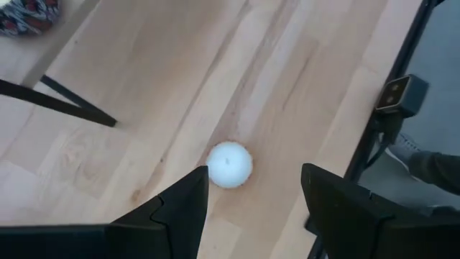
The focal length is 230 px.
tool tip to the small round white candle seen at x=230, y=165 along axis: 15.7 centimetres.
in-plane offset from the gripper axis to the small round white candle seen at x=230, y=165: Left: 1.3 centimetres / down: 8.0 centimetres.
